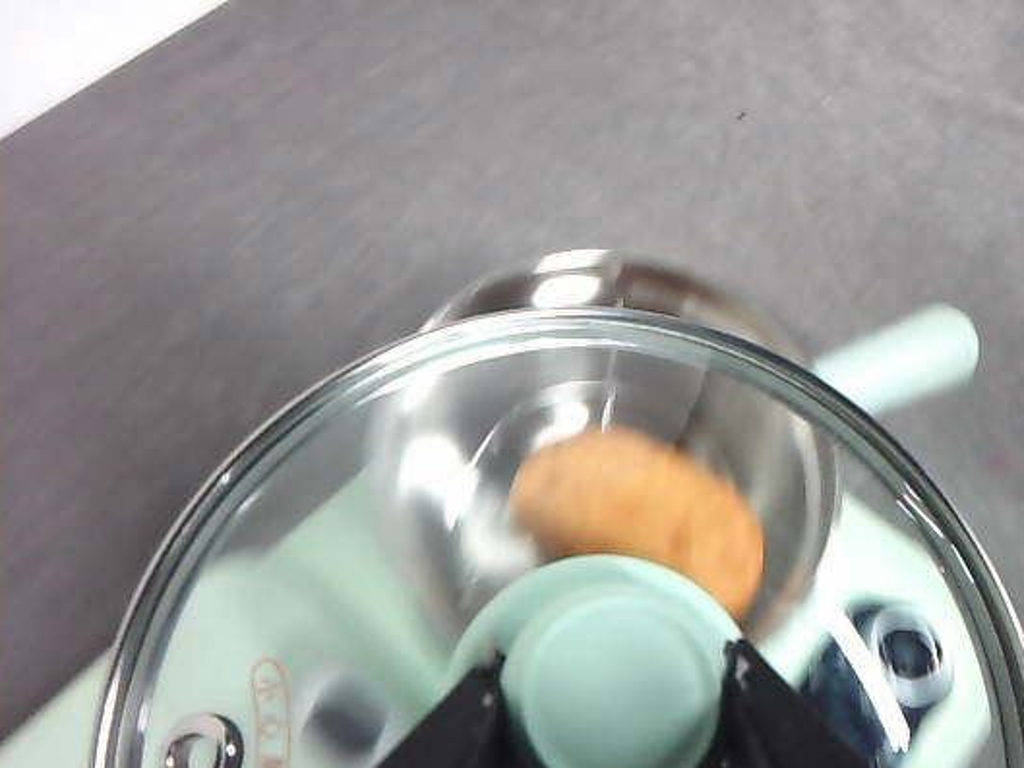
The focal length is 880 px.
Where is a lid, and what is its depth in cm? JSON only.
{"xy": [544, 536], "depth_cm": 19.8}
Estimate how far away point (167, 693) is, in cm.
15.2
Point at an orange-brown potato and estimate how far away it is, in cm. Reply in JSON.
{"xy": [612, 492], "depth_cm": 23.2}
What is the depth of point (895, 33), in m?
0.592
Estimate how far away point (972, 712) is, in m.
0.337
